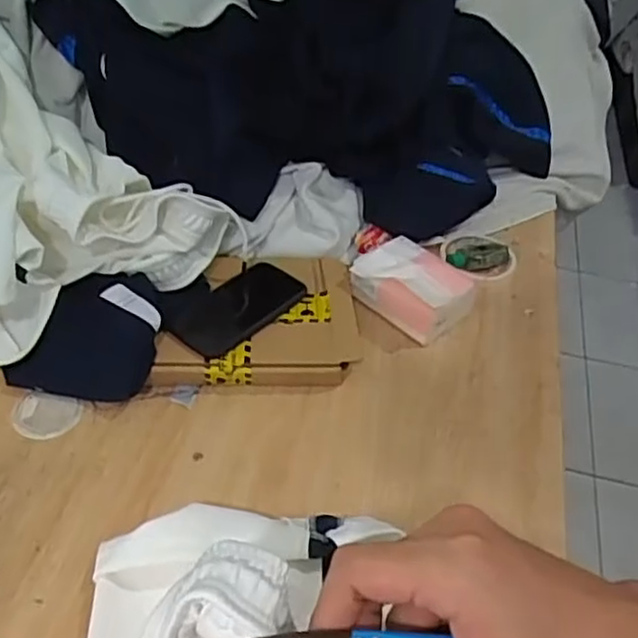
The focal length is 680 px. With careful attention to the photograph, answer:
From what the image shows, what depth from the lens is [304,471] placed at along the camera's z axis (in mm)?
656

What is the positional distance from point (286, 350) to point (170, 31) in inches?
15.02

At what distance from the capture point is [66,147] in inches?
27.96

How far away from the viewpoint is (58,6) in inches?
31.89

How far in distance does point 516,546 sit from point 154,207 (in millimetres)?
526

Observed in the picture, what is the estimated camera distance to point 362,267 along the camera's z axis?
79.6 cm

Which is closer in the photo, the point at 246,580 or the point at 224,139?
the point at 246,580

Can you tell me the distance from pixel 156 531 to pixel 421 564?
333 mm

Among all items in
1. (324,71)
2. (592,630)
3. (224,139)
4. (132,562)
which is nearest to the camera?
(592,630)

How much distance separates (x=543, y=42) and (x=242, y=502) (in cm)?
98.2

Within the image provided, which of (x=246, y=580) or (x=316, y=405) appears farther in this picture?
(x=316, y=405)

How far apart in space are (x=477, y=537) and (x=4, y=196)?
0.56 m

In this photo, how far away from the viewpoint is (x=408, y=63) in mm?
838

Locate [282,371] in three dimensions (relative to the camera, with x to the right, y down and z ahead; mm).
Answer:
(-38, 54, 702)

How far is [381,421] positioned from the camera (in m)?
0.71

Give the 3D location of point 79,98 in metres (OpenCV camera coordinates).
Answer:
(-0.283, -0.262, 0.797)

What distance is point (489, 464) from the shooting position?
0.68 metres

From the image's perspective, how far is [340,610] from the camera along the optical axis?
0.938 ft

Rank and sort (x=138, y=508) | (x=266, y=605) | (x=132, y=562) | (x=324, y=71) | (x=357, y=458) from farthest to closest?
(x=324, y=71) > (x=357, y=458) > (x=138, y=508) > (x=132, y=562) > (x=266, y=605)

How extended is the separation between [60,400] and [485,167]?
2.194 ft

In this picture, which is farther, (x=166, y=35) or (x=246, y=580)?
(x=166, y=35)

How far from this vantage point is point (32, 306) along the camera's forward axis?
693 mm

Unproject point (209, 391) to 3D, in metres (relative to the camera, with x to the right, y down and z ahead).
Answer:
(-0.114, 0.076, 0.707)
